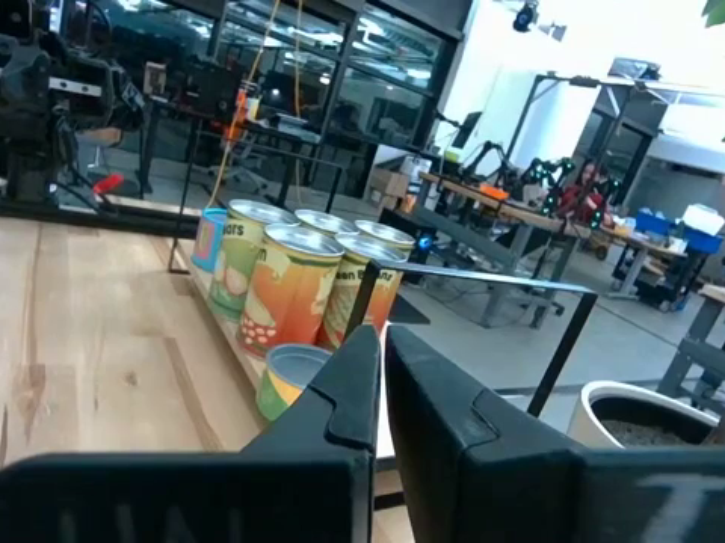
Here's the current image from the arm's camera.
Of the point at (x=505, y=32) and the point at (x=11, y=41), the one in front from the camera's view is the point at (x=11, y=41).
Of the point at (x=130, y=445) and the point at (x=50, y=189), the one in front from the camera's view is the point at (x=130, y=445).
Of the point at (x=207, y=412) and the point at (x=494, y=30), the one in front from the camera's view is the point at (x=207, y=412).
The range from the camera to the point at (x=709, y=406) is 2.555 m.
